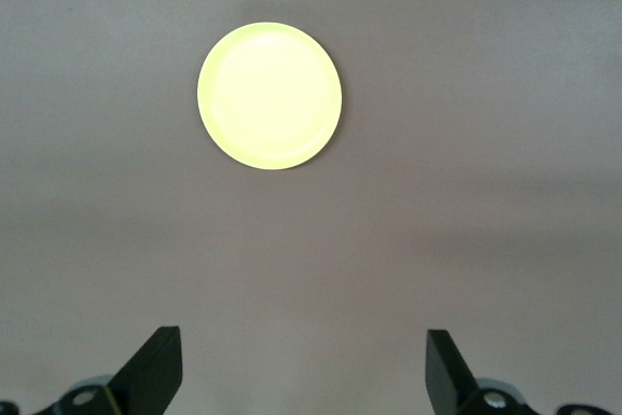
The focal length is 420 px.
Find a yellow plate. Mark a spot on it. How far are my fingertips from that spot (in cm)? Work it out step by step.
Where the fingertips would meet: pixel (308, 340), depth ≈ 16.4 cm
Yellow plate: pixel (270, 95), depth ≈ 54.4 cm
Forward = object depth − fingertip depth = 54.4 − 16.4 = 38.0 cm
Right of the fingertips ≈ -7.5 cm
Down from the fingertips ≈ -18.1 cm
Total distance = √(forward² + right² + down²) = √(38.0² + (-7.5)² + (-18.1)²) = 42.8 cm
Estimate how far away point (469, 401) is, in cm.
10.6
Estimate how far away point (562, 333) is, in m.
0.614
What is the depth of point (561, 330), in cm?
61.3
